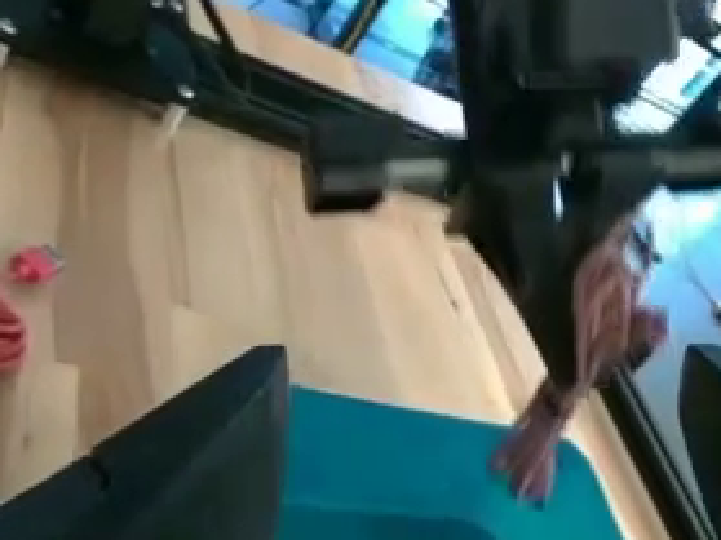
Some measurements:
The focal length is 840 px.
Which is the more distant of the spot at (27,151) and the spot at (494,151)?
The spot at (27,151).

Which is the more distant of the spot at (476,448) and the spot at (91,68)?
The spot at (91,68).

Let me know the depth of the spot at (355,375). Answer in mm.
463mm.

Give an estimate of the distance between the spot at (91,68) and the spot at (355,375). Answer in mm.
238mm.

